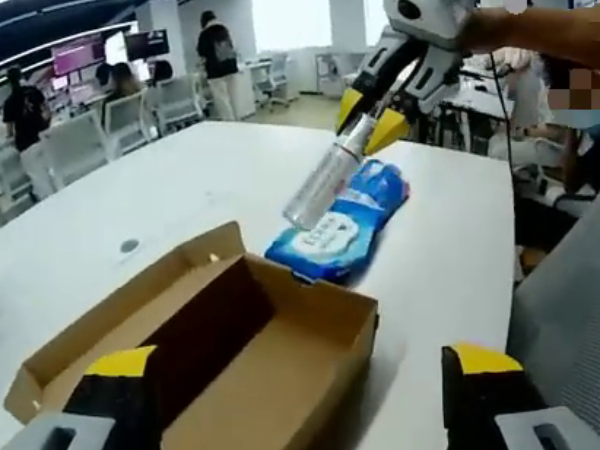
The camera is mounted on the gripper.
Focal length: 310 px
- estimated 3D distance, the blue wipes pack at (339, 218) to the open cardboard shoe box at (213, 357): 27.3 cm
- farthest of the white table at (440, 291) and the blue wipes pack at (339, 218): the blue wipes pack
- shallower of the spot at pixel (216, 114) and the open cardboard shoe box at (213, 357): the open cardboard shoe box at (213, 357)
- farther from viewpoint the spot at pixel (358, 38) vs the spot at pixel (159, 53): the spot at pixel (358, 38)
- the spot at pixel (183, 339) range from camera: 26.6 cm
